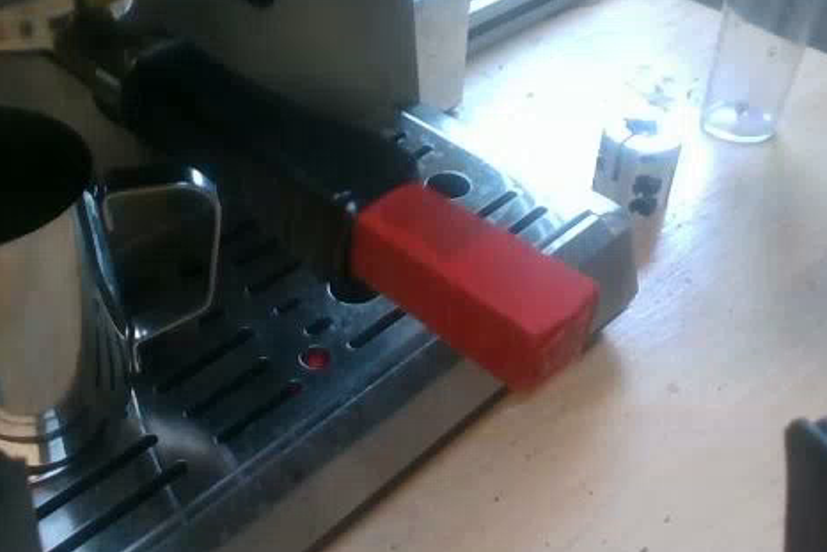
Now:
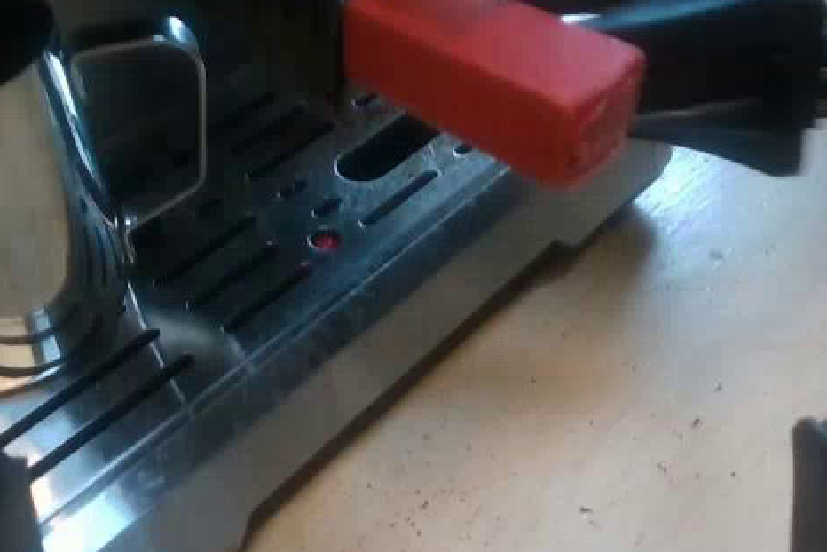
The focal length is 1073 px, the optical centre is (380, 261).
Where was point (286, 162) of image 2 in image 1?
[284, 279]
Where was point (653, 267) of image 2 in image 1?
[615, 394]
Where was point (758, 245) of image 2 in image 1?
[713, 382]
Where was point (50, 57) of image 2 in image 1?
[87, 197]
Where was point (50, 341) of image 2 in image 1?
[57, 442]
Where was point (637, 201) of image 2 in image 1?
[605, 330]
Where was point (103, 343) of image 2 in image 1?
[105, 446]
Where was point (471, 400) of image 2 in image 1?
[438, 514]
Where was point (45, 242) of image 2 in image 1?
[63, 357]
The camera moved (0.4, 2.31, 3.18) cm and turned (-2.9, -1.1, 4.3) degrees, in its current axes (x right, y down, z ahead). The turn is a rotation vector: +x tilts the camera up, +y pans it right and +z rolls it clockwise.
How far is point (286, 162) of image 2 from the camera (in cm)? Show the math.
Same point in image 1: (284, 279)
Lens distortion: small
Corrected for the turn = (284, 279) rotated by (2.9, 1.1, -4.3) degrees = (304, 231)
Parallax in y = 231 - 162 = 69 px
Pixels from centre = 231 - 261 = -30 px
Depth = (focal length * move down - pixels from centre * move ahead) / parallax = (1073 * 2.31 - (-30) * 3.18) / 69 = (2478.63 - (-95.4)) / 69 = 2574.03 / 69 = 37.3 cm
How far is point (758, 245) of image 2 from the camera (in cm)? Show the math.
Same point in image 1: (713, 382)
Lens distortion: small
Corrected for the turn = (713, 382) rotated by (2.9, 1.1, -4.3) degrees = (741, 302)
Parallax in y = 302 - 245 = 57 px
Pixels from centre = 302 - 261 = 41 px
Depth = (focal length * move down - pixels from centre * move ahead) / parallax = (1073 * 2.31 - 41 * 3.18) / 57 = (2478.63 - 130.38) / 57 = 2348.25 / 57 = 41.2 cm
